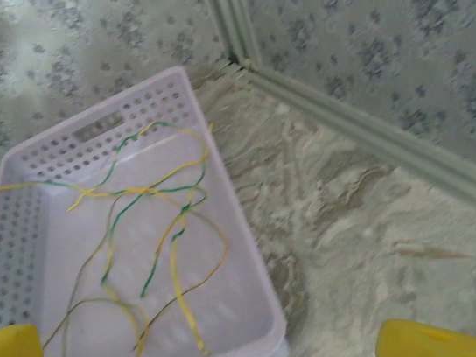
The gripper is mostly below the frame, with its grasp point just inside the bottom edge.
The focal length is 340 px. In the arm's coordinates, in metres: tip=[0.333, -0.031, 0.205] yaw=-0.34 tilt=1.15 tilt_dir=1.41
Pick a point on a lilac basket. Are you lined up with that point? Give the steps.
Lilac basket: at (12, 210)
Going straight down, the gripper lands: below the picture
Offset right in the picture ~ -0.288 m
Offset up in the picture ~ 0.216 m
Picture right, in the arm's axes = (cos(yaw), sin(yaw)) = (cos(-0.34), sin(-0.34)) = (0.943, -0.333)
Picture up, in the arm's axes = (-sin(yaw), cos(yaw)) = (0.333, 0.943)
Move = offset right * picture right + offset up * picture up = -0.288 * (0.943, -0.333) + 0.216 * (0.333, 0.943) = (-0.200, 0.300) m
New position = tip + move = (0.333, -0.031) + (-0.200, 0.300) = (0.133, 0.269) m
Distance to move = sqrt((-0.200)**2 + 0.300**2) = 0.361 m
Lined up (within 0.02 m)? 0.361 >= 0.02, so no
